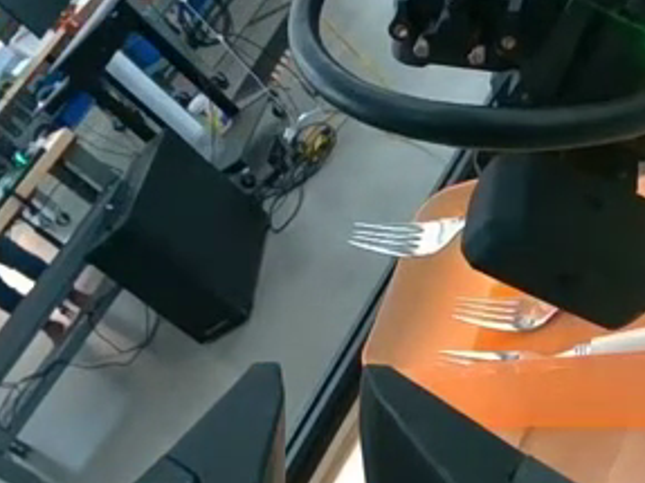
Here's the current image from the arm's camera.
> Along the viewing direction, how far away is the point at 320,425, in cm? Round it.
47 cm.
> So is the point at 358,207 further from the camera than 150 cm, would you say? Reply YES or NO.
YES.
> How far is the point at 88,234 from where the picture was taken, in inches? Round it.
100 in.
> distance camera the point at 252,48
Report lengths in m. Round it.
4.29 m.
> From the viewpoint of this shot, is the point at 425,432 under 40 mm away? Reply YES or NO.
NO.
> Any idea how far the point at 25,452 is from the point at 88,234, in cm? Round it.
125 cm.
